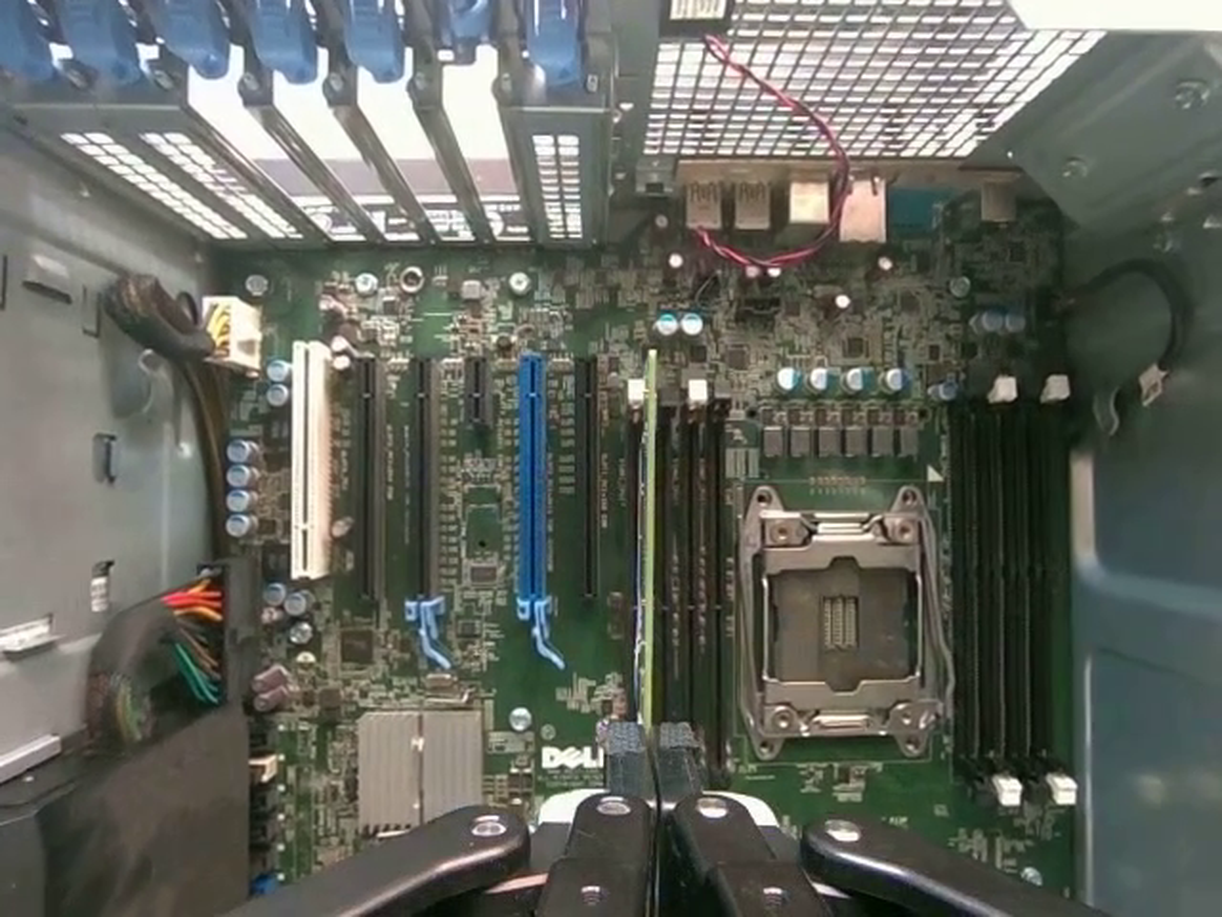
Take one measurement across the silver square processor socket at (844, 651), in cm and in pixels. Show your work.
Real span ≈ 8.4 cm
Endpoints: (843, 513), (846, 737)
Span in pixels = sqrt((846 - 843)^2 + (737 - 513)^2) = 224 px
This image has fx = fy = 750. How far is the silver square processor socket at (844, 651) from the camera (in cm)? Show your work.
Distance from the camera = focal length * real span / span in pixels = 750 * 8.4 / 224 = 28.1 cm
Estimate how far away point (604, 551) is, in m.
0.284
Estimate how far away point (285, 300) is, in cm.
28.6
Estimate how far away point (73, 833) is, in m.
0.174
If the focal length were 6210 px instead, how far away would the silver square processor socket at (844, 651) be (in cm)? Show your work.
Distance from the camera = focal length * real span / span in pixels = 6210 * 8.4 / 224 = 232.9 cm
